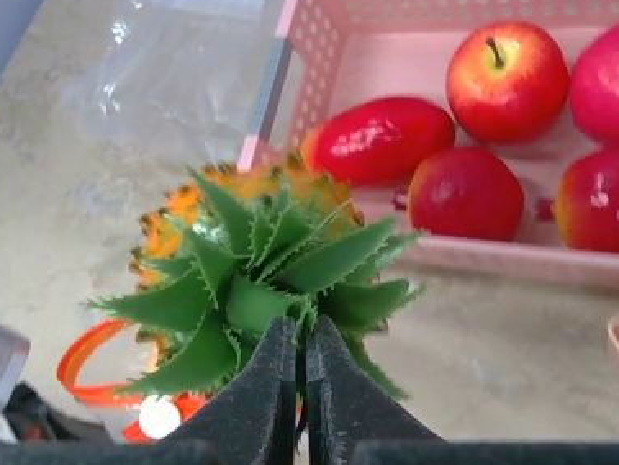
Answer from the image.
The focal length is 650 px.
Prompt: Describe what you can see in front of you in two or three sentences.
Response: My gripper is at the leafy green top of an orange pineapple that looks like a toy or imitation. Behind it to the right is a pink plastic basket holding several red fruits, some with yellowish patches. A clear plastic sheet or bag lies at the upper left, and an orange loop and a dark object are at the lower left.

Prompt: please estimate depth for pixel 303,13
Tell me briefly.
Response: The camera is separated from pixel 303,13 by 488 millimeters.

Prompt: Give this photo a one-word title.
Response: Fruit

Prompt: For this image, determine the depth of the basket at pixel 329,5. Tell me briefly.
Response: The basket at pixel 329,5 is at a depth of 509 millimeters.

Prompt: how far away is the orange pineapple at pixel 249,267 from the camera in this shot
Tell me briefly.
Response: In camera coordinates, the orange pineapple at pixel 249,267 has a depth of 164 millimeters.

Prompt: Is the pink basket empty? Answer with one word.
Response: No

